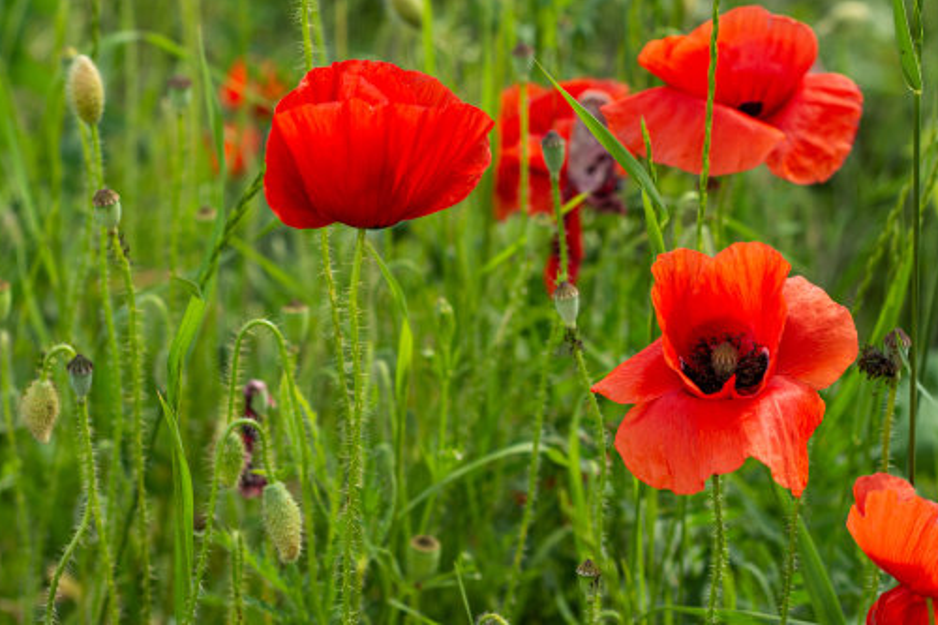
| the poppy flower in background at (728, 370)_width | 0.065 m |
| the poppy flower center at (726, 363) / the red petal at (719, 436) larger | The red petal |
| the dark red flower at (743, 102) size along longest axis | 0.078 m |
